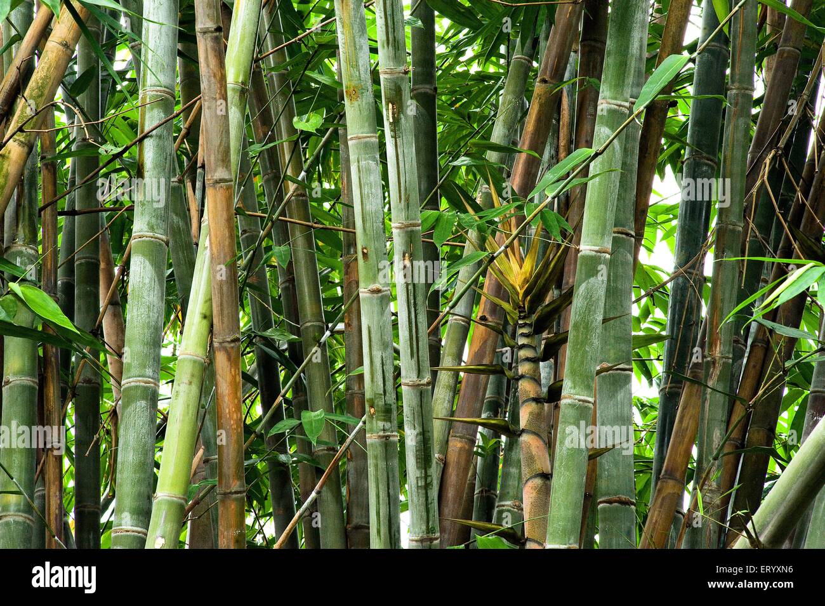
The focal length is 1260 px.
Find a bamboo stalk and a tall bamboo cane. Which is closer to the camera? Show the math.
Bamboo stalk: pixel (85, 311), depth ≈ 403.4 cm
Tall bamboo cane: pixel (494, 288), depth ≈ 355.7 cm
Compare the depths: 355.7 < 403.4
Closer: tall bamboo cane
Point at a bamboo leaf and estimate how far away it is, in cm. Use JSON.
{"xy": [492, 529], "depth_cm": 310.3}
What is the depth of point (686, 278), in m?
3.74
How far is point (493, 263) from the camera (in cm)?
320.8
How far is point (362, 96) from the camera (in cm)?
301.4
